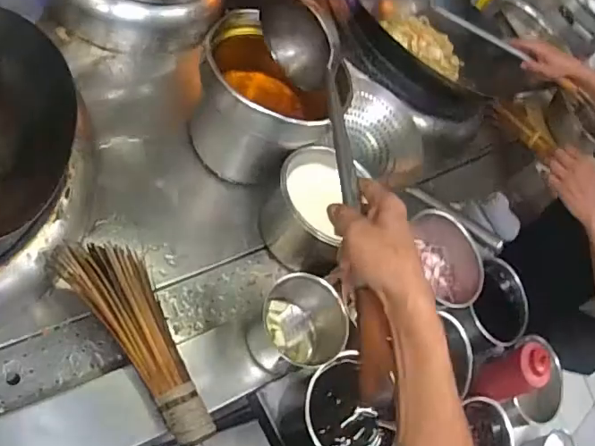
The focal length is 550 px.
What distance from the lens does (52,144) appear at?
1.889 ft

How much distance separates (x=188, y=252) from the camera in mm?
808

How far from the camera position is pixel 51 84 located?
1.979ft

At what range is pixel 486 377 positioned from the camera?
88.2 cm

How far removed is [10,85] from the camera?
59.1 centimetres

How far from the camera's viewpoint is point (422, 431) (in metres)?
0.443

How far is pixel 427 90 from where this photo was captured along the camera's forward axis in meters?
1.081

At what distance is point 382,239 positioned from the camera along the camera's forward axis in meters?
0.478
